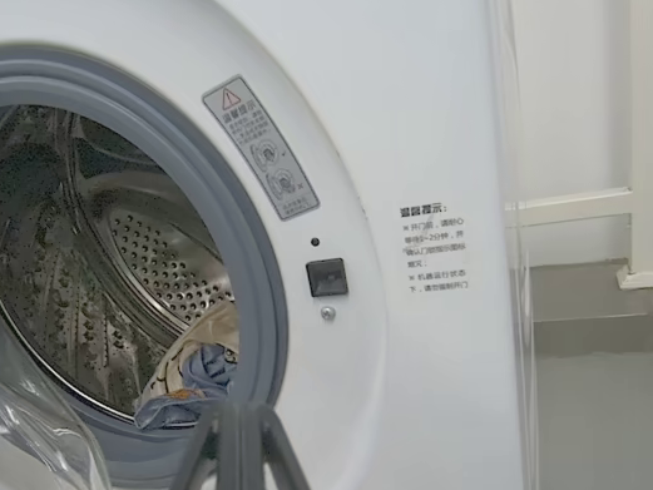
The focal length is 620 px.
between the surface at [430, 316] and the surface at [624, 137] which is further from camera -> The more distant is the surface at [624, 137].
Depth estimate for the surface at [444, 444], please. -> 35.0 cm.
Who's farther from the camera here, the surface at [16, 166] or the surface at [488, 113]? -> Probably the surface at [16, 166].
Give me the depth of the surface at [466, 38]. -> The camera is 28.4 cm from the surface at [466, 38].
